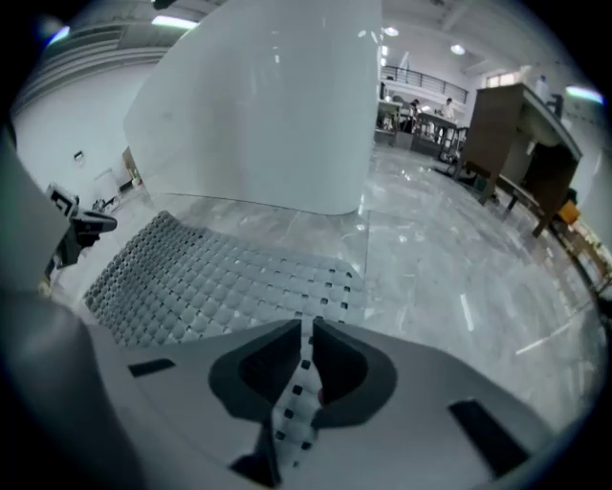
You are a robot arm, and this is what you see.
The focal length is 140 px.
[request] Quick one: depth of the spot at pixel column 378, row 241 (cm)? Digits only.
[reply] 27
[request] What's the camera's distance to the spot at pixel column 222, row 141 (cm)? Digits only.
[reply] 30
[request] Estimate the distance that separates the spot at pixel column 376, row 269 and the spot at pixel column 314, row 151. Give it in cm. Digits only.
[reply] 25
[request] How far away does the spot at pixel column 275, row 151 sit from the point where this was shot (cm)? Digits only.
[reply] 28
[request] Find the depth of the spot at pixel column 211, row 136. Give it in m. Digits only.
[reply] 0.30
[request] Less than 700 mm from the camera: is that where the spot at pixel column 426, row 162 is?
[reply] no
